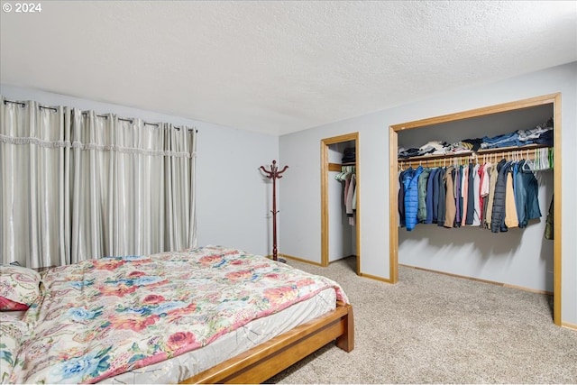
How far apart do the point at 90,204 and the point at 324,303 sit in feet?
9.20

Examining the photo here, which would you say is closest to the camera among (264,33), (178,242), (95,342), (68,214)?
(95,342)

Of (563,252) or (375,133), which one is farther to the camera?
(375,133)

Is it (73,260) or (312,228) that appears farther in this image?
(312,228)

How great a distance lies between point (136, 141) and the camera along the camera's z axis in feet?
11.0

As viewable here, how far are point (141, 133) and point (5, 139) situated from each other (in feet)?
3.96

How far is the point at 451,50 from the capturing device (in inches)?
82.0

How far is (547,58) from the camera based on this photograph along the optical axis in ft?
7.32

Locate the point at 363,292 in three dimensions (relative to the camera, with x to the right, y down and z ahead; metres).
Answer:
(0.90, 1.19, 3.19)

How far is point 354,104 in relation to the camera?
3348 mm

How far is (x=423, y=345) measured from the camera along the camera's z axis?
6.75ft

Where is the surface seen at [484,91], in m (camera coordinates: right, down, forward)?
(2.04, -1.05, 2.78)

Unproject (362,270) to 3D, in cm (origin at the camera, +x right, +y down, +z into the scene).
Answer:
(106, 111, 382)

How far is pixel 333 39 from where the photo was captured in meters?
1.91

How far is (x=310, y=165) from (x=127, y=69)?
9.42 ft

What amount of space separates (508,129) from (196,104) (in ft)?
12.8

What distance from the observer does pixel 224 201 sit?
14.2ft

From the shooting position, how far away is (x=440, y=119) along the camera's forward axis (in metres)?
3.10

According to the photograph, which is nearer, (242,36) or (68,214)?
(242,36)

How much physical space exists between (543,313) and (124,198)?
4.63m

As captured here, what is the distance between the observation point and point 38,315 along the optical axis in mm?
1554

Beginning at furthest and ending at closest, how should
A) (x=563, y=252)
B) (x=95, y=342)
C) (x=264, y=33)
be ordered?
(x=563, y=252)
(x=264, y=33)
(x=95, y=342)

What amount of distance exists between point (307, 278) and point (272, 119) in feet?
8.59
